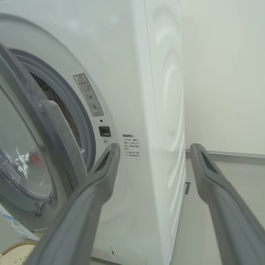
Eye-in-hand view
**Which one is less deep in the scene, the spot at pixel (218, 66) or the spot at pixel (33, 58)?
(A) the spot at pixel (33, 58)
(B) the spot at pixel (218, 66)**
(A) the spot at pixel (33, 58)

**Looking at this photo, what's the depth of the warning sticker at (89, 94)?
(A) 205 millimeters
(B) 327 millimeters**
(B) 327 millimeters

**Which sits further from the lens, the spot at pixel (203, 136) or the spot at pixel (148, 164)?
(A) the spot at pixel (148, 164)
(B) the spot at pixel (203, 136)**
(B) the spot at pixel (203, 136)

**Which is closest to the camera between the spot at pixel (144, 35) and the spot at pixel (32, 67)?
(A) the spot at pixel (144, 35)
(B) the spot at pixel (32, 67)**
(A) the spot at pixel (144, 35)

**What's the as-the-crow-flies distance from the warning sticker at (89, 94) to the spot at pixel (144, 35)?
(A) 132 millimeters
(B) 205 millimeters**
(A) 132 millimeters

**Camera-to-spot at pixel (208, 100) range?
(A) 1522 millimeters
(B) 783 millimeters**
(B) 783 millimeters

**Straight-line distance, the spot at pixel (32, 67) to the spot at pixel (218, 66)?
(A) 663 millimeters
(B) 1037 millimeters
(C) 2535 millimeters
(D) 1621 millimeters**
(A) 663 millimeters

